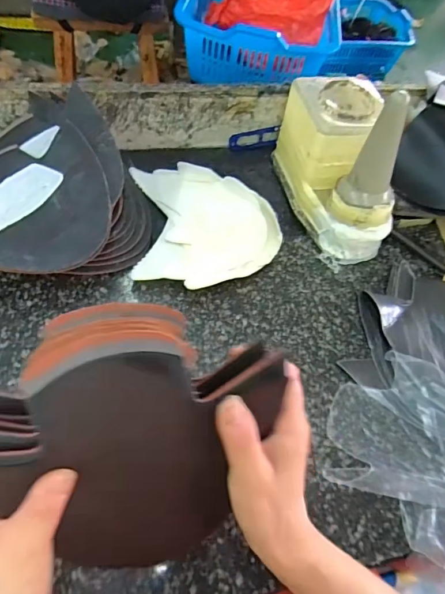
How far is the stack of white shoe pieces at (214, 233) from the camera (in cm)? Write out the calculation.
Opposite edges: (130, 168), (277, 253)
Real span ~ 20.5 cm
Span in pixels = sqrt((277 - 130)**2 + (253 - 168)**2) = 170 px
Focal length ~ 430 px
Depth = focal length * real span / span in pixels = 430 * 20.5 / 170 = 51.9 cm
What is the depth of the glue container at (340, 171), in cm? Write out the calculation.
Opposite edges: (341, 77), (341, 264)
Real span ~ 21.9 cm
Span in pixels = 264 - 77 = 187 px
Depth = focal length * real span / span in pixels = 430 * 21.9 / 187 = 50.4 cm
